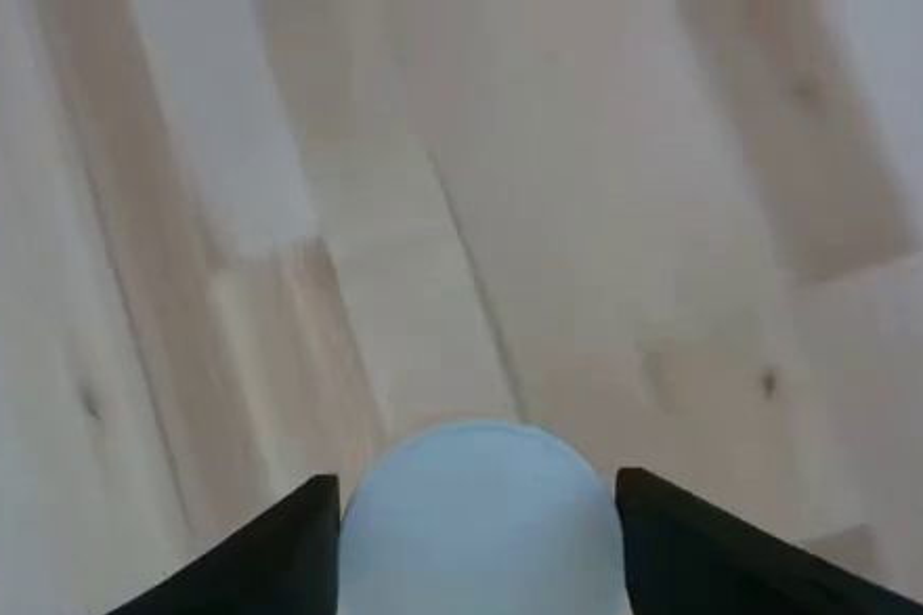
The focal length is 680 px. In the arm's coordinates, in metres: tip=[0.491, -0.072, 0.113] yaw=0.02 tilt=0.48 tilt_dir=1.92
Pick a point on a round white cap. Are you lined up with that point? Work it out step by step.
Round white cap: at (475, 561)
Where the gripper would land: (475, 503)
Offset right in the picture: about 0.001 m
Offset up in the picture: about -0.008 m
Picture right, in the arm's axes = (cos(yaw), sin(yaw)) = (cos(0.02), sin(0.02)) = (1.000, 0.020)
Picture up, in the arm's axes = (-sin(yaw), cos(yaw)) = (-0.020, 1.000)
Move = offset right * picture right + offset up * picture up = 0.001 * (1.000, 0.020) + (-0.008) * (-0.020, 1.000) = (0.001, -0.008) m
New position = tip + move = (0.491, -0.072) + (0.001, -0.008) = (0.492, -0.080) m
Distance to move = sqrt(0.001^2 + (-0.008)^2) = 0.008 m
Lined up (within 0.02 m)? 0.008 < 0.02, so yes
